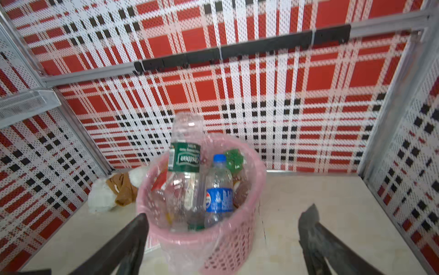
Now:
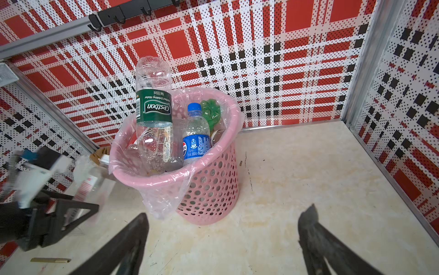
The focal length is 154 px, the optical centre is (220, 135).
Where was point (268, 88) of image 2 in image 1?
[285, 135]
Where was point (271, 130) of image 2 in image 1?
[286, 176]
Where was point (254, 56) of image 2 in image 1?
[274, 107]
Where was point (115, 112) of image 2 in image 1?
[136, 139]
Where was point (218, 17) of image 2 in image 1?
[245, 73]
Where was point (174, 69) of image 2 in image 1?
[198, 109]
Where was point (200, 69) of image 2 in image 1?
[223, 112]
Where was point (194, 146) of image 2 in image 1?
[218, 199]
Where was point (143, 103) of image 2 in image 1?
[177, 155]
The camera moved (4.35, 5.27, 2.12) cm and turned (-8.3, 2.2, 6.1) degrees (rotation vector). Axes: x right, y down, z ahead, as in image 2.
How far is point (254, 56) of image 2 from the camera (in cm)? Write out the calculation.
In image 1: (274, 107)
Lens distortion: small, but non-square pixels can throw off triangulation
Depth: about 49.5 cm
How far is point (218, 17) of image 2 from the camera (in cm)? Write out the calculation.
In image 1: (245, 73)
Lens distortion: small, but non-square pixels can throw off triangulation
Depth: about 43.5 cm
